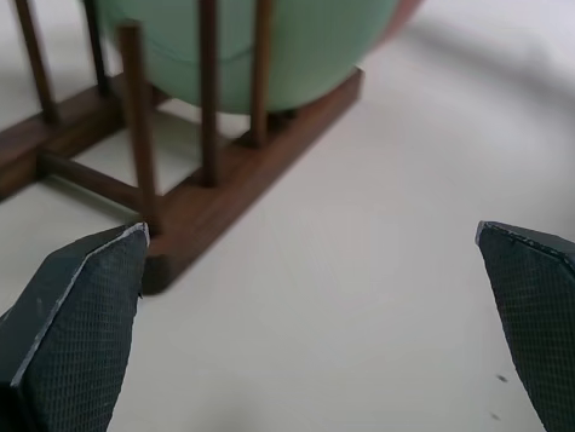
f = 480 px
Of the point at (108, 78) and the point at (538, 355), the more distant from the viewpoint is the point at (108, 78).
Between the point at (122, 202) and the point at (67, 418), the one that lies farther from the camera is the point at (122, 202).
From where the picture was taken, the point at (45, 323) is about 2.4 inches away.
